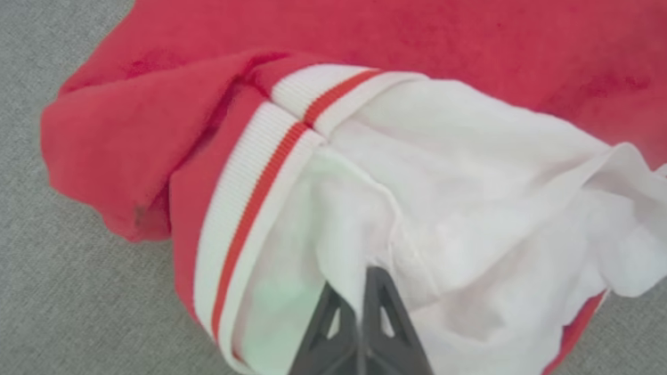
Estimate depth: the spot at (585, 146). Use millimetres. 110 millimetres.
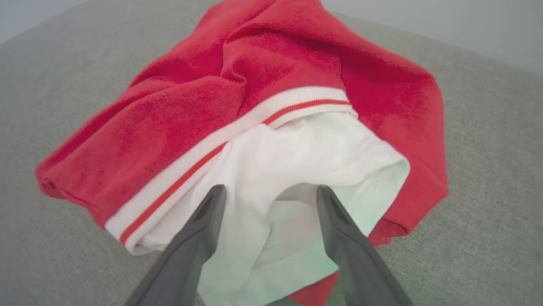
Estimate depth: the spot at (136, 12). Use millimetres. 321 millimetres.
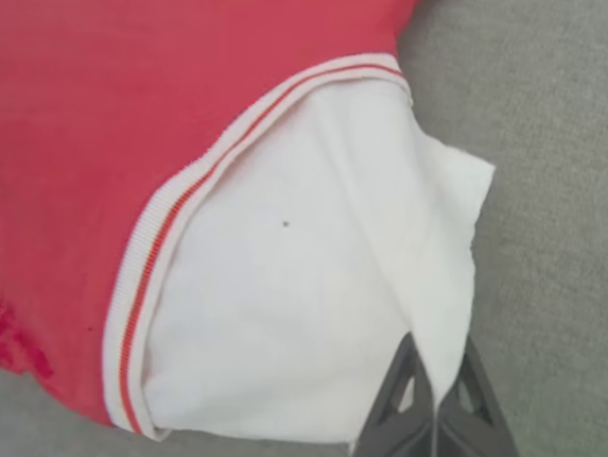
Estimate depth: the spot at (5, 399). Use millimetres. 217 millimetres.
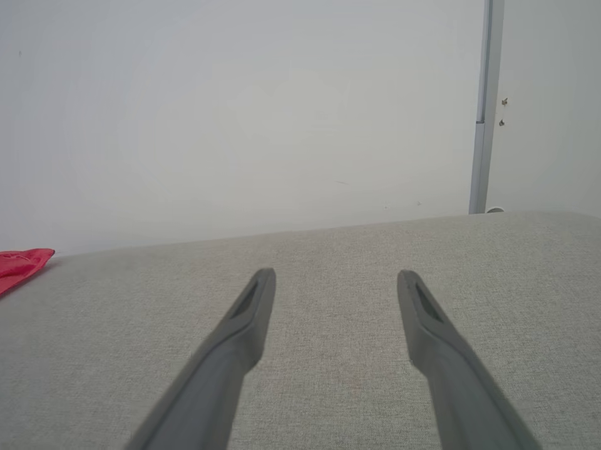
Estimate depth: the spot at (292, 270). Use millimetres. 367 millimetres.
